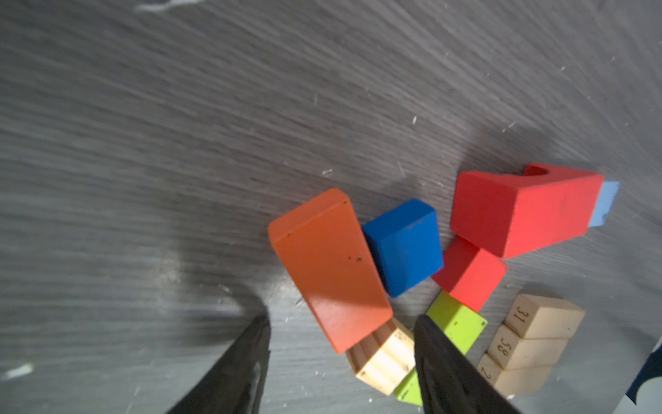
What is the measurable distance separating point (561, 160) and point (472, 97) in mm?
89

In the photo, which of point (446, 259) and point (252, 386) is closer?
point (252, 386)

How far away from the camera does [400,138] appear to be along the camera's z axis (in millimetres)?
97

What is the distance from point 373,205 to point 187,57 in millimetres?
79

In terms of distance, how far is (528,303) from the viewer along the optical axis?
6.33 inches

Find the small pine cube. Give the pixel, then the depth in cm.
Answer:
(384, 354), 11.0 cm

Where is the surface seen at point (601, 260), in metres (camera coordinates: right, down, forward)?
(0.235, 0.054, 0.205)

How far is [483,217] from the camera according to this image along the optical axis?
0.340 feet

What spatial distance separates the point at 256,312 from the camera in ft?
0.311

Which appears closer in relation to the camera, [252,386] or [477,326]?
[252,386]

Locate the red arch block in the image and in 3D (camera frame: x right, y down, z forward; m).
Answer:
(522, 211), at (0.074, 0.005, 0.093)

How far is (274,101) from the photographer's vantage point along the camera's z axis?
0.250 feet

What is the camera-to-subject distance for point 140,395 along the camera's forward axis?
3.42 inches

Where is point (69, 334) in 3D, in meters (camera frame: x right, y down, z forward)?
(-0.086, 0.041, 0.073)

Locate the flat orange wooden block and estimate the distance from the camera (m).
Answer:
(329, 268), 0.084 m

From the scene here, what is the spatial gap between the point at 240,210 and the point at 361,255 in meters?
0.047

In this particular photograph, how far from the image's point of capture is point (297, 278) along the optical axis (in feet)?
0.265

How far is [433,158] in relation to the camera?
0.106 metres

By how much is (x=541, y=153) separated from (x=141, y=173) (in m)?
0.188

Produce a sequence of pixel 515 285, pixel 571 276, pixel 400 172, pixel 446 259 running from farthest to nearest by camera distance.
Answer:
pixel 571 276 > pixel 515 285 > pixel 446 259 > pixel 400 172
